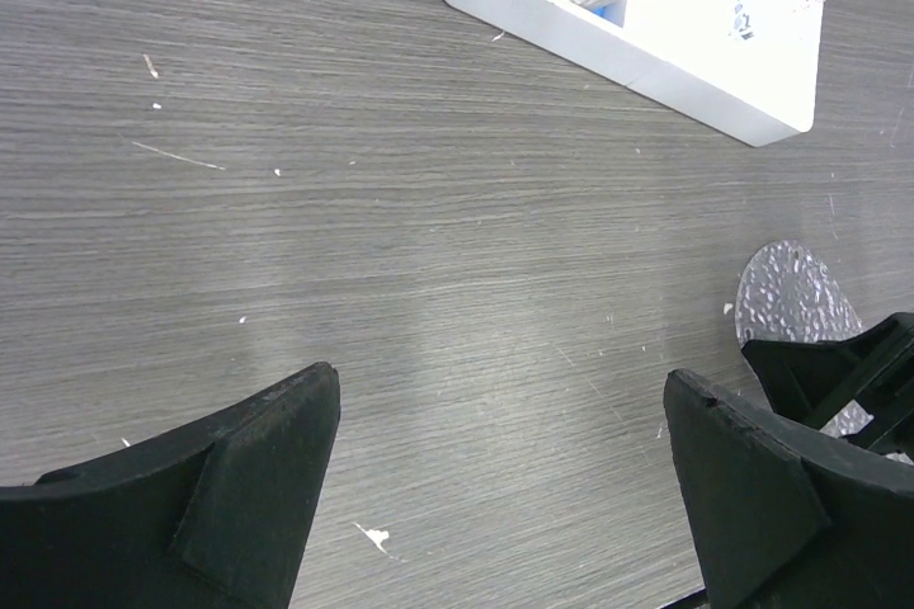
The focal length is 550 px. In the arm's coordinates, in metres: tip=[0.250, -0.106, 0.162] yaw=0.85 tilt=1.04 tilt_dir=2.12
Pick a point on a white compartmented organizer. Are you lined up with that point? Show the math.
White compartmented organizer: pixel (716, 56)
Going straight down, the gripper lands at: (373, 366)
Offset right in the picture: about 0.238 m
Offset up in the picture: about 0.223 m
Picture right, in the arm's axes = (cos(yaw), sin(yaw)) = (cos(0.85), sin(0.85)) = (0.660, 0.751)
Picture up, in the arm's axes = (-sin(yaw), cos(yaw)) = (-0.751, 0.660)
Move = offset right * picture right + offset up * picture up = 0.238 * (0.660, 0.751) + 0.223 * (-0.751, 0.660) = (-0.010, 0.326) m
New position = tip + move = (0.250, -0.106) + (-0.010, 0.326) = (0.240, 0.220) m
Length of the move = sqrt((-0.010)^2 + 0.326^2) = 0.326 m
Lined up (within 0.02 m)? 0.326 >= 0.02, so no
